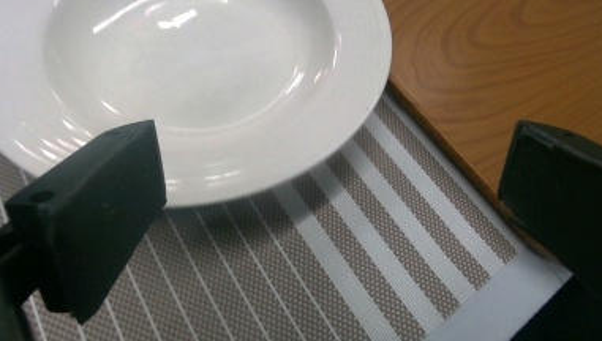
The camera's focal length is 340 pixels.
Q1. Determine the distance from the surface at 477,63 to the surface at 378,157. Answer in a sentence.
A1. It comes to 104 millimeters.

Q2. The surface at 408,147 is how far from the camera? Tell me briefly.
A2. Approximately 198 millimeters.

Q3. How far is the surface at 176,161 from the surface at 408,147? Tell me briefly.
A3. Just about 127 millimeters.

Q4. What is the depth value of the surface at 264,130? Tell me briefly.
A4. Somewhere near 184 millimeters.

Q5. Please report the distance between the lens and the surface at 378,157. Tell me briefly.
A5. 194 millimeters, roughly.

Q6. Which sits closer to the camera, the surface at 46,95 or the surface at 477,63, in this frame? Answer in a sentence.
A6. I'd say the surface at 46,95.

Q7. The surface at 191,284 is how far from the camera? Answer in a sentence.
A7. It's 158 millimeters away.

